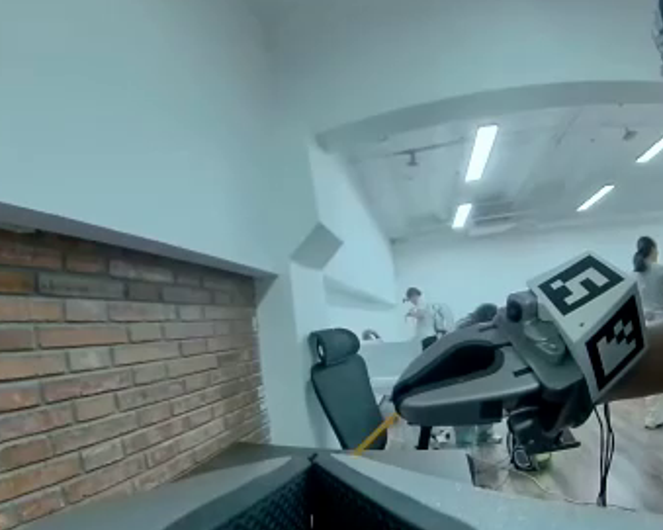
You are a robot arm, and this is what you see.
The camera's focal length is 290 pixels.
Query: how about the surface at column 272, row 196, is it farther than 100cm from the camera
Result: Yep.
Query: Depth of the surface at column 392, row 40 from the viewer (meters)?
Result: 1.406m.
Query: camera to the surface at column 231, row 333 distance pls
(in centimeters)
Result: 109.7cm.
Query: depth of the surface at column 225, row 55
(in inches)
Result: 45.1in.
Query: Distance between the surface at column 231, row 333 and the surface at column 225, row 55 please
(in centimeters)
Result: 120.6cm.
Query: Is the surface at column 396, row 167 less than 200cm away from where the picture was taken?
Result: Nope.
